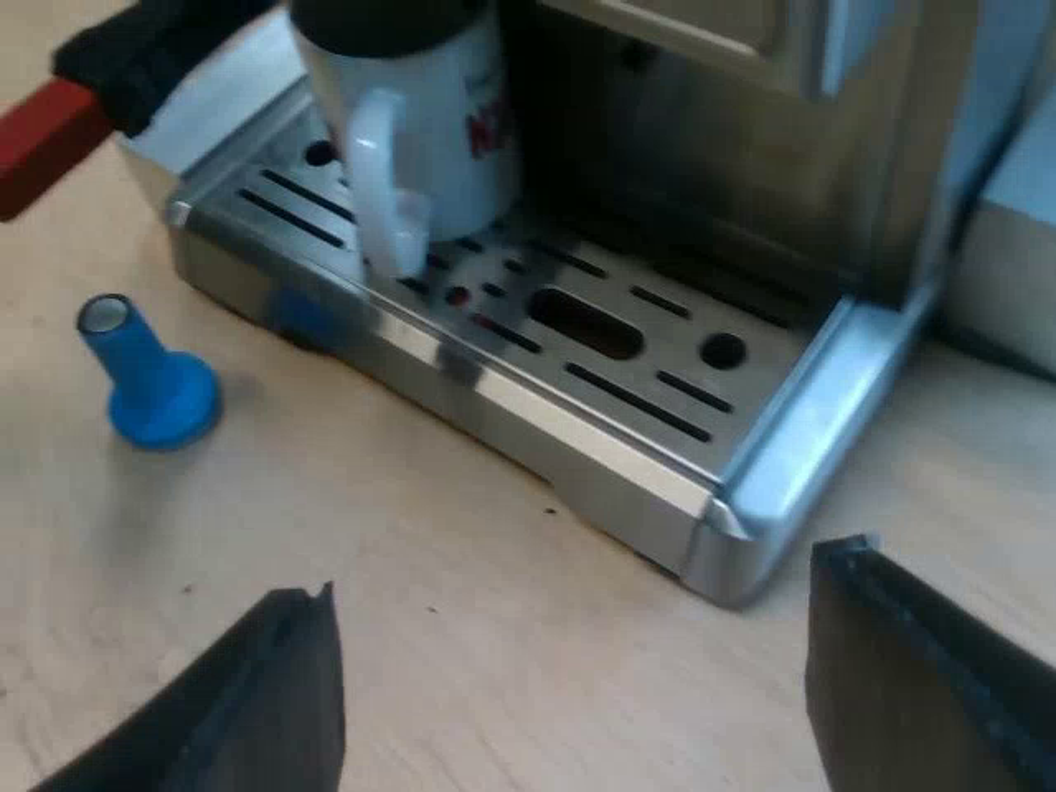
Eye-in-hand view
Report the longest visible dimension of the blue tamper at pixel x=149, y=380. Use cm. 7.2 cm
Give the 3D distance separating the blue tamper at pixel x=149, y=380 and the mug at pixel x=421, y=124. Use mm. 166 mm
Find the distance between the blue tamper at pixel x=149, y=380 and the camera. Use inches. 17.4 in
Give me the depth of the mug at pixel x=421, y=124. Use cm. 39.2 cm
